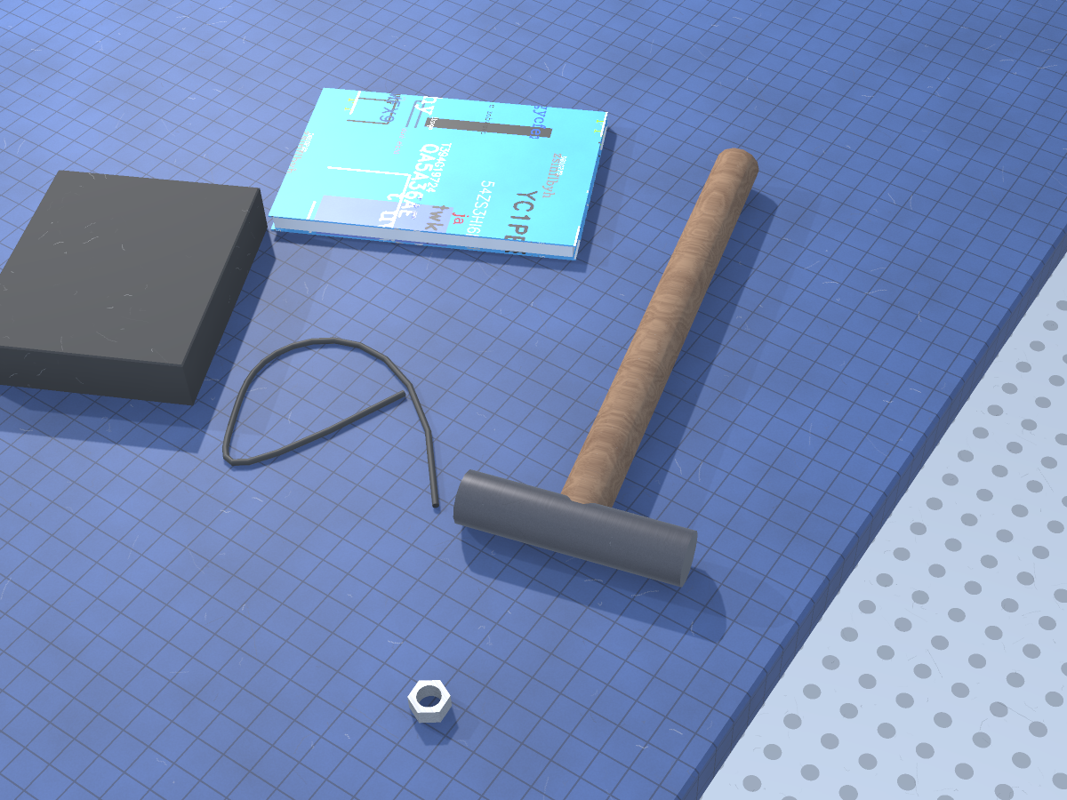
Q: Please tell me the depth of the book at column 444, row 173 as seen from the camera. Report lengths in centimetres. Digits only.
A: 93
Q: Find the distance between the nut at column 427, row 691 and the camera. Report lengths in centimetres. Digits only.
A: 71
Q: Find the distance between point column 208, row 245 and the camera. Report lengths in centimetres. Digits only.
A: 87
Q: Need depth of the hammer at column 624, row 417 from the camera. Report lengths in centimetres. Digits only.
A: 78
Q: Using depth, how far is the nut at column 427, row 691 from the book at column 444, row 173 (centimetres)? Digits only.
A: 34
Q: Quick check: how far is point column 208, row 245 from the hammer at column 624, row 417 (centimetres)? Digits only.
A: 25
Q: What's the distance to point column 658, row 532 from the camera position (centimetres)? Digits only.
A: 74
Q: Find which of point column 357, row 341 and point column 492, row 721 lies farther from the camera.
A: point column 357, row 341
